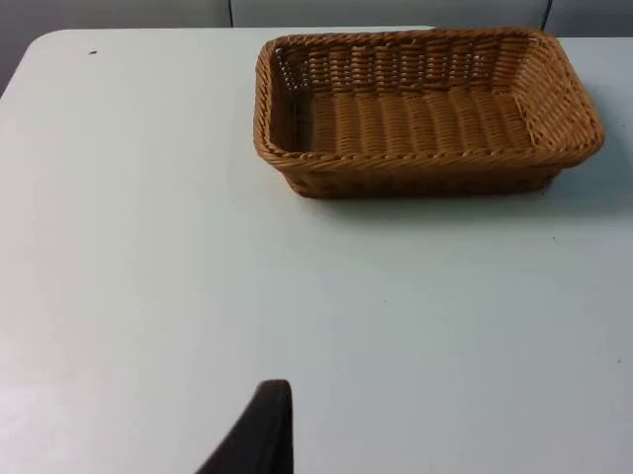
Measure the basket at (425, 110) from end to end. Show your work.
Actual size ~ 29.8 cm
Edge pixels: (255, 118), (594, 106)
Apparent size = sqrt((594 - 255)**2 + (118 - 106)**2) = 339 px
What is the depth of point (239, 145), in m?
0.612
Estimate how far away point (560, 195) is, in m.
0.563
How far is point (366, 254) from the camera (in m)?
0.517
